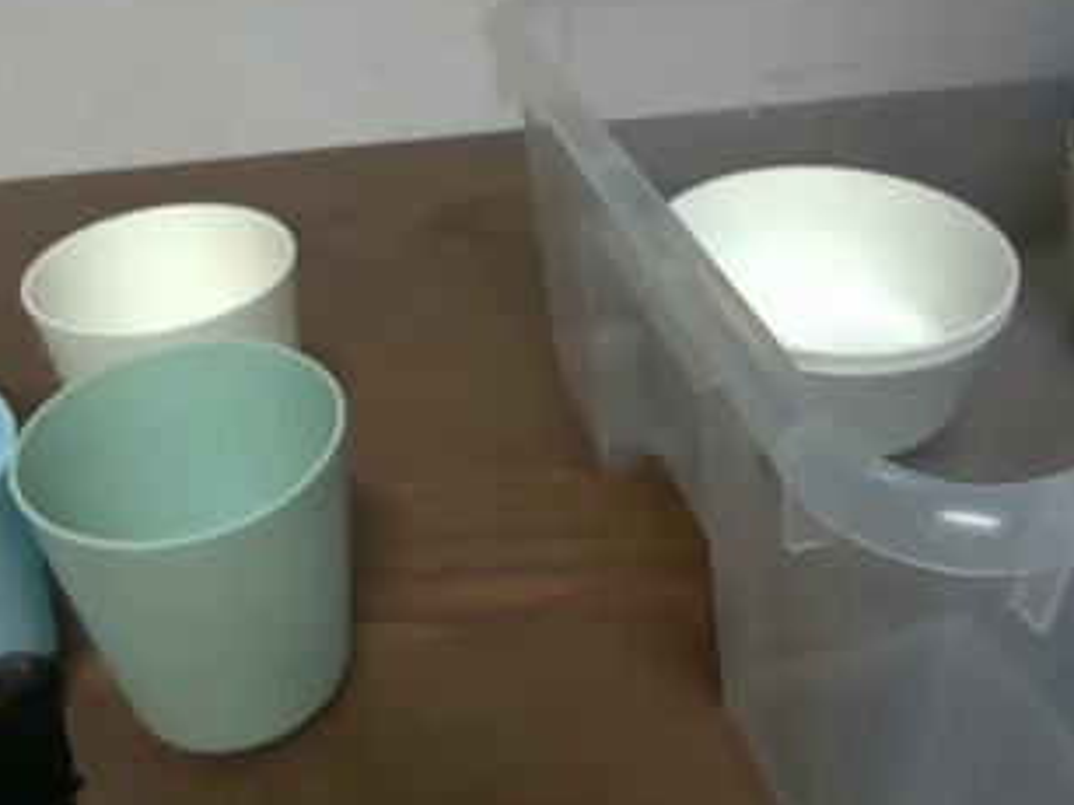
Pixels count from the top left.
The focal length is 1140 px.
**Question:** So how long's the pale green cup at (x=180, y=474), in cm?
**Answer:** 10.1 cm

